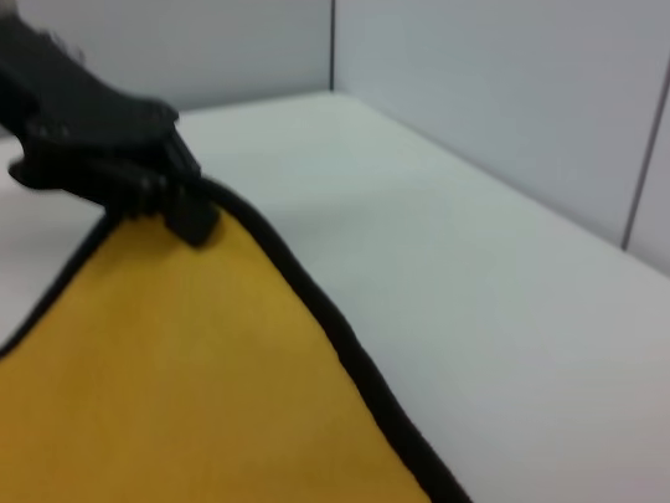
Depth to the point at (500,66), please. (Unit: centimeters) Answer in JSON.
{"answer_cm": 70.9}
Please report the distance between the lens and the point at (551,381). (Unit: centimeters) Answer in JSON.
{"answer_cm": 47.8}
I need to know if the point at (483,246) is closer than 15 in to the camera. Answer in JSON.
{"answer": false}
